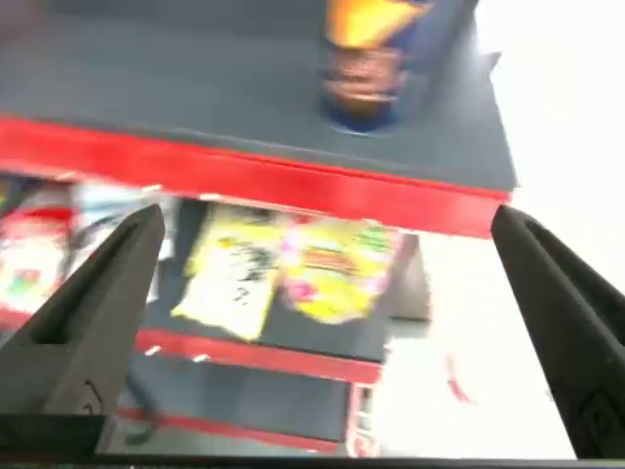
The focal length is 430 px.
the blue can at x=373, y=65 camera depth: 27.6 centimeters
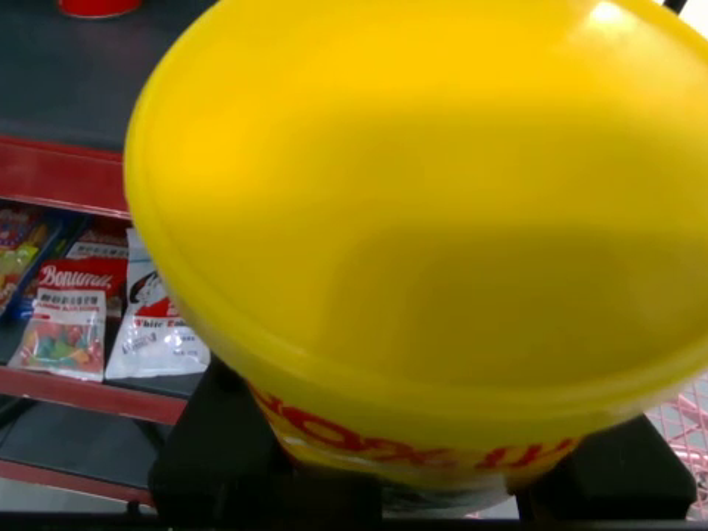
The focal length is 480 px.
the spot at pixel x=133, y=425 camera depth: 98.7 centimeters
